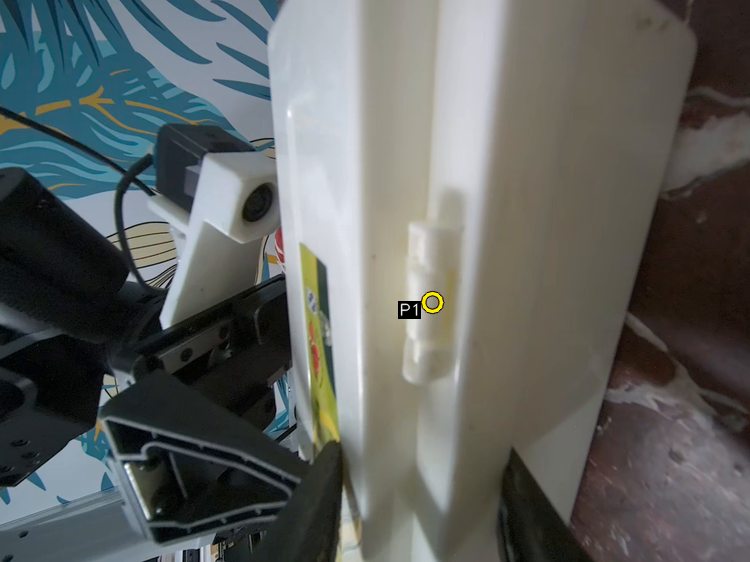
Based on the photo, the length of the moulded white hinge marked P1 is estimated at 3.1 centimetres.
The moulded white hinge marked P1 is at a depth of 6.2 centimetres.
